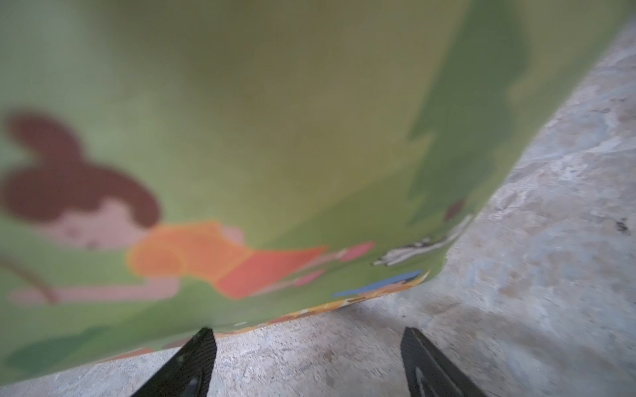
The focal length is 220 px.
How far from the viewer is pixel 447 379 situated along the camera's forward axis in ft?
0.20

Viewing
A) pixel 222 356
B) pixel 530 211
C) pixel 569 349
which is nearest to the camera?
pixel 569 349

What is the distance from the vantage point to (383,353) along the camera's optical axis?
136 millimetres

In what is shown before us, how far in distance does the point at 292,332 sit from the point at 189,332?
0.296 feet

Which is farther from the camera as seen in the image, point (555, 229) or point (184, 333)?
point (555, 229)

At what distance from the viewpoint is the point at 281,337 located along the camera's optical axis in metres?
0.17

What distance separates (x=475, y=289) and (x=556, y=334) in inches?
1.40

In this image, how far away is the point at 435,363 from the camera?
0.224 ft

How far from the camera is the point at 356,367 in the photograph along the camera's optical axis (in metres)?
0.14

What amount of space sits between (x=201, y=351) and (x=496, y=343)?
0.14m

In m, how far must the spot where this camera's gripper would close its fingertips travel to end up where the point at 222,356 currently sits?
0.12

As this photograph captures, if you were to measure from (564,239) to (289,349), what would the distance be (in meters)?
0.19

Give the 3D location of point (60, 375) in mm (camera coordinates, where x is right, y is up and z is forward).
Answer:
(-269, -164, 242)

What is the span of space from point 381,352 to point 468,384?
8.3cm

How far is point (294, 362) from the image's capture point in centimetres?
15.3

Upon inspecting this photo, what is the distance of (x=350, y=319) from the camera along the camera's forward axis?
0.510 ft

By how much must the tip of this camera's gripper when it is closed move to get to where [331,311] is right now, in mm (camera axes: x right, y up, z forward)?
(19, -16, 69)

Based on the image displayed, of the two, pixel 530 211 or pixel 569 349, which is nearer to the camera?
pixel 569 349

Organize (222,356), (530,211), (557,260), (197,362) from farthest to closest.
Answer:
(222,356) > (530,211) > (557,260) > (197,362)

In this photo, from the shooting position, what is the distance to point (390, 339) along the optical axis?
139mm

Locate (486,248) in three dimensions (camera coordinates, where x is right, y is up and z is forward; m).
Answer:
(0.120, -0.022, 0.148)

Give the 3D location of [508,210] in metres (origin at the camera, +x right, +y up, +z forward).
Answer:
(0.143, 0.002, 0.157)

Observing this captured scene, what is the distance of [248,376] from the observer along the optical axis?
0.16 metres

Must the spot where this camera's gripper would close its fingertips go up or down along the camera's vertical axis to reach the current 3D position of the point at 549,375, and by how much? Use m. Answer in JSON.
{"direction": "down", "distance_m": 0.020}

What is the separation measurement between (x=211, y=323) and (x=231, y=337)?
0.360ft

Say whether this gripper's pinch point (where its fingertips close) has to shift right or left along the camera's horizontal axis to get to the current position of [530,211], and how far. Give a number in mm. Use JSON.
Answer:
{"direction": "right", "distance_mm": 153}

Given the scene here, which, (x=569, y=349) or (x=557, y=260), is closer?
(x=569, y=349)
